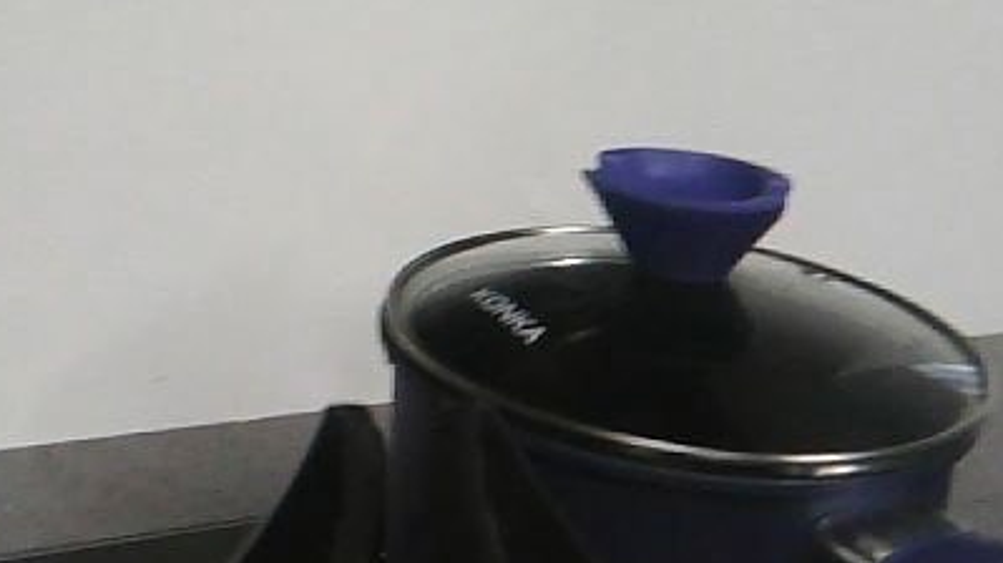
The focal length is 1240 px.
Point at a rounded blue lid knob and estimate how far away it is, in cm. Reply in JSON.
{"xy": [687, 209], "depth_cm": 33.4}
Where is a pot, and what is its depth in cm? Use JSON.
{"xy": [747, 423], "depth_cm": 29.9}
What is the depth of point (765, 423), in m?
0.300
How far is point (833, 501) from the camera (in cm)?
28.7
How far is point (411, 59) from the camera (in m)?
0.600
